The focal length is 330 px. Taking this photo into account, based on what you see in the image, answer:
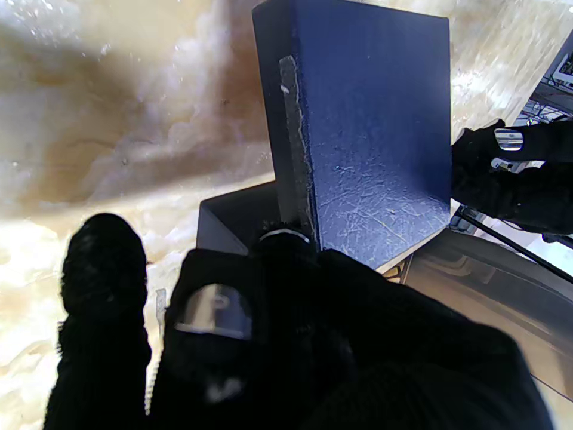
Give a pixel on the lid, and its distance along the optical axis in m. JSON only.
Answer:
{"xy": [381, 143], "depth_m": 0.159}

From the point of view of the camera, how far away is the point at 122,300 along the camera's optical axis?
83 millimetres

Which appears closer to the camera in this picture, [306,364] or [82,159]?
[306,364]

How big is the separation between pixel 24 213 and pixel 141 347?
11.5cm

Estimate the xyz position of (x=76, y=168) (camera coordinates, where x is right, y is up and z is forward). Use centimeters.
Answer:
(-10.4, 2.3, 15.8)

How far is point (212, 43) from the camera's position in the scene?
170 mm

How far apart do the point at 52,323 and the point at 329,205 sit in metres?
0.19

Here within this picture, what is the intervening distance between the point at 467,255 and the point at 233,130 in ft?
2.78

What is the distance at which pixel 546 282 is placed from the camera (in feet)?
2.63

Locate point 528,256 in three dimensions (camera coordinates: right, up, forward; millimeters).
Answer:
(651, -112, 892)

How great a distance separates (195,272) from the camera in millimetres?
86

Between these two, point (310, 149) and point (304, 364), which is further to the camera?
point (310, 149)

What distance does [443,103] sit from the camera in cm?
20.4

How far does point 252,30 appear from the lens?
0.596ft

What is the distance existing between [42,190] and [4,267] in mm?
47

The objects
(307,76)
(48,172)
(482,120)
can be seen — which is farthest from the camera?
(482,120)

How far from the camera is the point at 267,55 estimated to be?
12.6 centimetres

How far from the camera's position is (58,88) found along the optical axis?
0.14 metres
